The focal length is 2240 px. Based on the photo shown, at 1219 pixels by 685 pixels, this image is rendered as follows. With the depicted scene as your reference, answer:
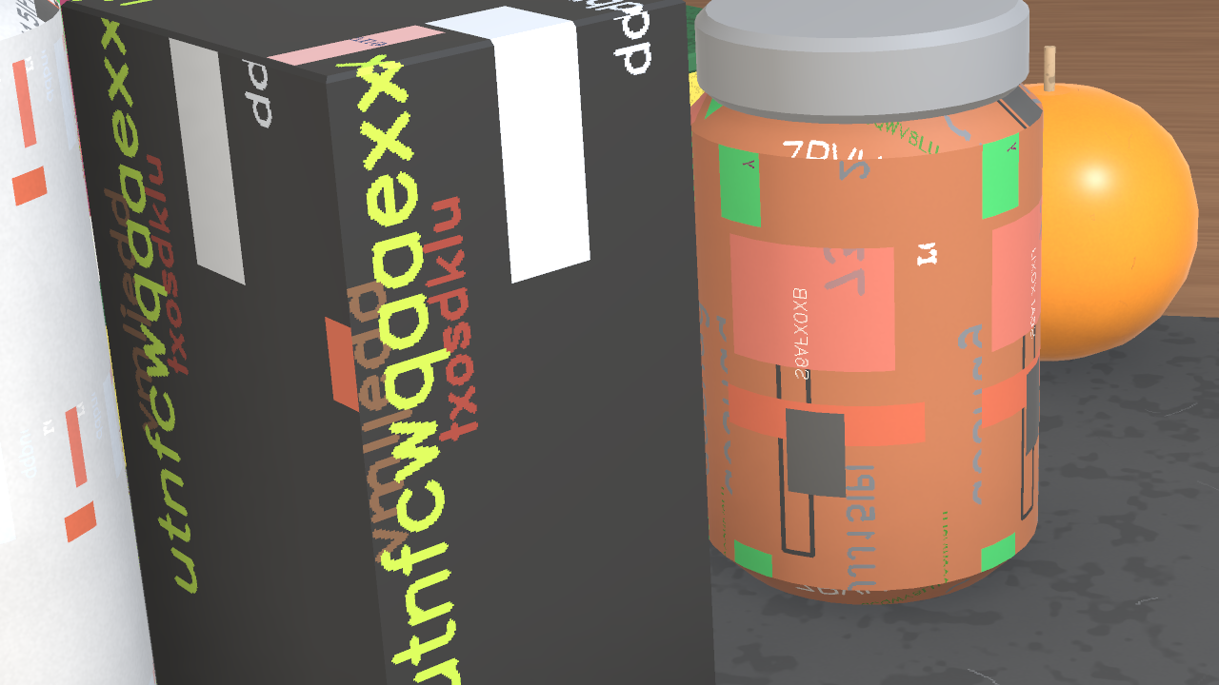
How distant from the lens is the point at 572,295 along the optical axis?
33.3cm

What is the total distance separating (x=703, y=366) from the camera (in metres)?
0.420

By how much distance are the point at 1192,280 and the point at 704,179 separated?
0.226 m

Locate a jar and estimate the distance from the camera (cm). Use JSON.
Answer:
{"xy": [869, 291], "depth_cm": 39.0}

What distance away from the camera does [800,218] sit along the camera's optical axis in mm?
389

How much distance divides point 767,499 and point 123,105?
0.139m

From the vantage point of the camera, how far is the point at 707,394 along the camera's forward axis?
42.1 cm

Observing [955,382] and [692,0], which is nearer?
[955,382]

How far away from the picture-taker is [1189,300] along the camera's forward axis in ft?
1.870

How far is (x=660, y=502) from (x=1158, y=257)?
0.190 meters

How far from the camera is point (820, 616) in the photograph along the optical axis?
0.415 m

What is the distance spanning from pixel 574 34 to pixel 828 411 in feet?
0.348

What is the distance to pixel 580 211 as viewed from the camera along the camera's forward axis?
0.330m

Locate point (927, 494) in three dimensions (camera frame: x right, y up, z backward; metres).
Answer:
(0.057, -0.027, -0.404)

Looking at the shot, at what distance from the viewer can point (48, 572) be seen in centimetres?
34.8

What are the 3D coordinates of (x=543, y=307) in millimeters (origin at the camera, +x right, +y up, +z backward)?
(-10, 5, -330)

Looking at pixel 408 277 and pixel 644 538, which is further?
pixel 644 538
